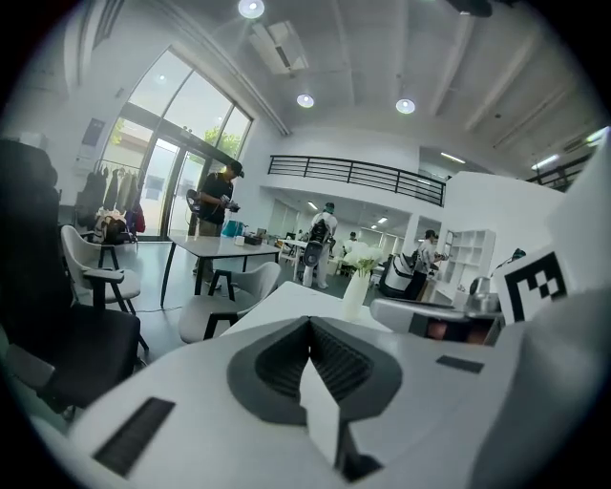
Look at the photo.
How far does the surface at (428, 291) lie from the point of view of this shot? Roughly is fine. 229 centimeters
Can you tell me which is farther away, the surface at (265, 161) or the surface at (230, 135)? The surface at (265, 161)
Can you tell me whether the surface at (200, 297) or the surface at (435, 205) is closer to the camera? The surface at (200, 297)
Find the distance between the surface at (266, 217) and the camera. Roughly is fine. 557 centimeters
